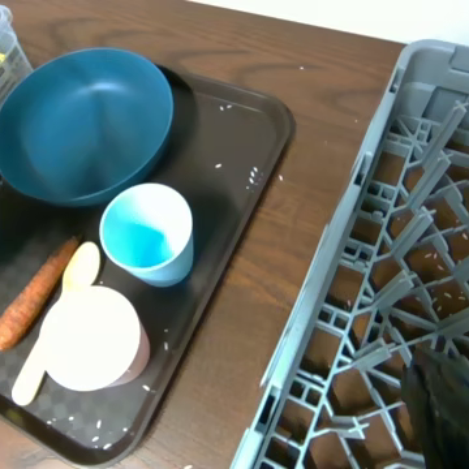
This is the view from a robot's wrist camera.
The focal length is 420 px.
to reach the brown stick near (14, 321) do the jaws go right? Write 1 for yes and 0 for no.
0
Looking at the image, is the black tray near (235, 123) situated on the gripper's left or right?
Right
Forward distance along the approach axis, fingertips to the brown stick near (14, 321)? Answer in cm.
Approximately 24.7 cm
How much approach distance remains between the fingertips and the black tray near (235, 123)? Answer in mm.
Approximately 410 mm
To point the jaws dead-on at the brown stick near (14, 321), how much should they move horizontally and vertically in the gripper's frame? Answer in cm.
Left 16.2 cm, down 16.4 cm
